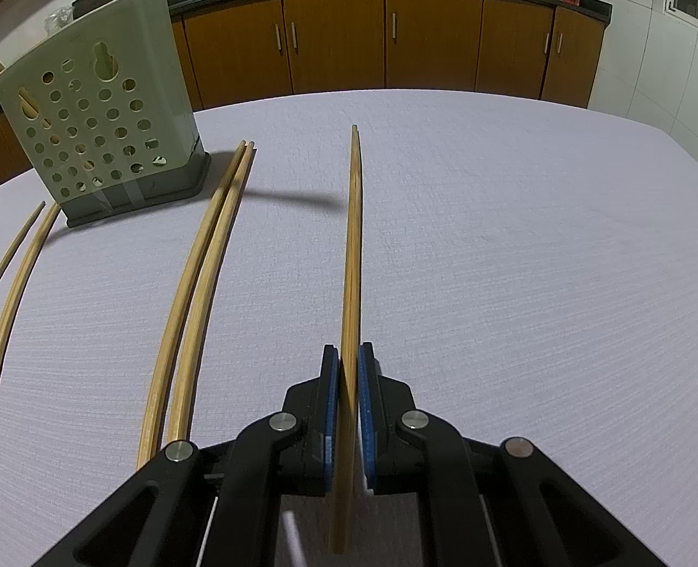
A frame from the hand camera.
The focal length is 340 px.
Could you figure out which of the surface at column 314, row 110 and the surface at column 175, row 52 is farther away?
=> The surface at column 314, row 110
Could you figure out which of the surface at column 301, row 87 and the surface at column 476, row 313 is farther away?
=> The surface at column 301, row 87
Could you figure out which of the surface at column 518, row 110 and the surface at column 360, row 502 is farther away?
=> The surface at column 518, row 110
